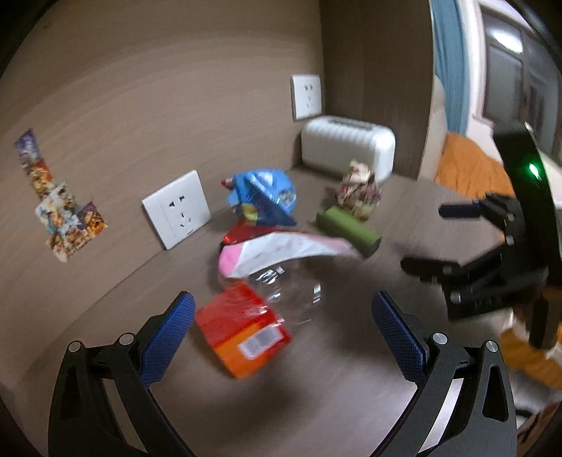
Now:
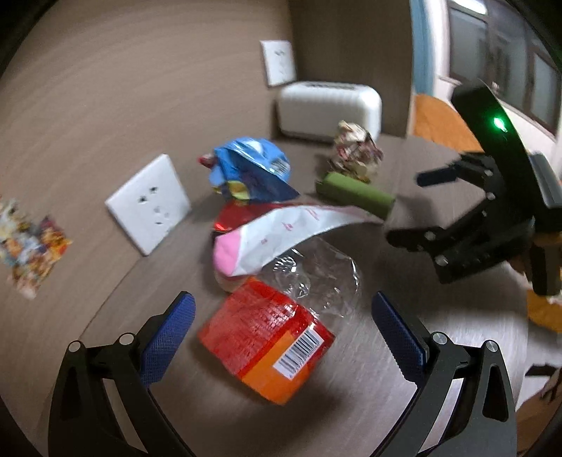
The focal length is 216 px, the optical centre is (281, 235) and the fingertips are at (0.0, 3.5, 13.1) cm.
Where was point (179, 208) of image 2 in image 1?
[201, 216]
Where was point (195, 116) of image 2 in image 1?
[224, 142]
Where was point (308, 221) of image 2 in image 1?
[293, 247]
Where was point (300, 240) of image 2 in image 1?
[282, 260]
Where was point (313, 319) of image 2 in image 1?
[279, 321]
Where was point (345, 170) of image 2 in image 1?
[344, 207]
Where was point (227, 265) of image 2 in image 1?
[226, 269]
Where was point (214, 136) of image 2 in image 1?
[240, 160]
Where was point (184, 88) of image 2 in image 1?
[218, 117]
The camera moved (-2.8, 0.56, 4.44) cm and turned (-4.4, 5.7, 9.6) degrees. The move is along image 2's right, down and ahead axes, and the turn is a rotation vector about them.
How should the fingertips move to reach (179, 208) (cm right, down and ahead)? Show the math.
In image 1: (201, 216)
Lens distortion: small
Corrected for the turn = (201, 216) rotated by (4.4, -5.7, -9.6) degrees = (171, 214)
Parallax in x = 171 - 179 = -8 px, too small to triangulate
Estimated depth ≈ 24.1 cm
Right of the camera ≈ -12.5 cm
Down from the camera ≈ -3.3 cm
Offset = (right, down, depth) - fingertips = (-12.5, -3.3, 24.1) - (0.0, 3.5, 13.1) = (-12.5, -6.8, 11.0) cm
Between the fingers? no
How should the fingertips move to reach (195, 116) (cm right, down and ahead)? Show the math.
In image 1: (224, 142)
Lens distortion: too large to triangulate
Estimated depth ≈ 21.8 cm
Right of the camera ≈ -10.5 cm
Down from the camera ≈ -14.3 cm
Offset = (right, down, depth) - fingertips = (-10.5, -14.3, 21.8) - (0.0, 3.5, 13.1) = (-10.5, -17.8, 8.7) cm
Between the fingers? no
